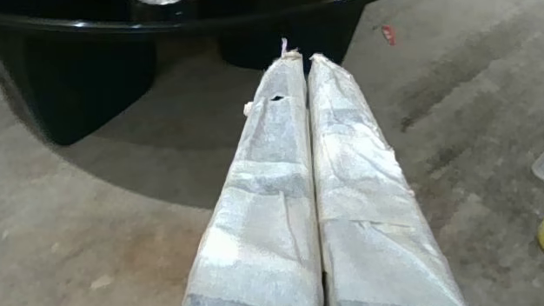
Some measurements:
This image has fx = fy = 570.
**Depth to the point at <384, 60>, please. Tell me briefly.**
Estimated at 1.138 metres.

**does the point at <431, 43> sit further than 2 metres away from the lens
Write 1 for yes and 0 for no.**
0

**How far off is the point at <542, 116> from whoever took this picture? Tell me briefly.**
Close to 1.063 metres.

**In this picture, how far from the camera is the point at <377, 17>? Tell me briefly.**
Depth: 1.229 metres.

